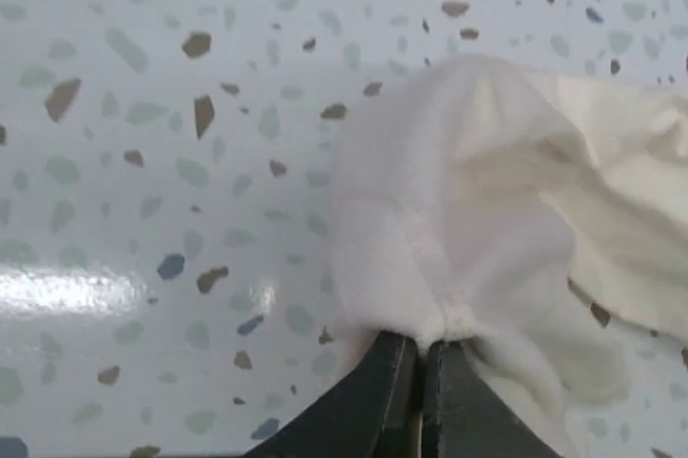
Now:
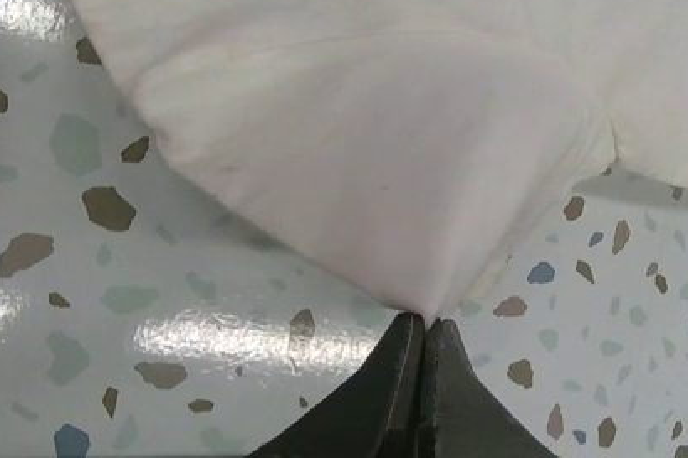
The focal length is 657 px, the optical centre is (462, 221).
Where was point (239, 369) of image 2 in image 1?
out of view
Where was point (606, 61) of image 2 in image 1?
hidden
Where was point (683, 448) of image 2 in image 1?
out of view
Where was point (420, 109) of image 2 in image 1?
out of view
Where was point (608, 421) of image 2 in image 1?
out of view
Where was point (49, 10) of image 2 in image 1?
out of view
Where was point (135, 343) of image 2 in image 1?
out of view
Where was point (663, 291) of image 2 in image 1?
out of view
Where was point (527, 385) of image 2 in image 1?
out of view
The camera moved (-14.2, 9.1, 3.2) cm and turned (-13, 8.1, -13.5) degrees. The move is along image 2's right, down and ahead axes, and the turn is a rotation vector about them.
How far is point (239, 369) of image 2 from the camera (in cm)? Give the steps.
Match in image 1: out of view, so can't triangulate
Depth ~ 29.3 cm
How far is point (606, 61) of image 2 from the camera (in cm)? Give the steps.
Match in image 1: hidden, so can't triangulate
Depth ~ 36.2 cm
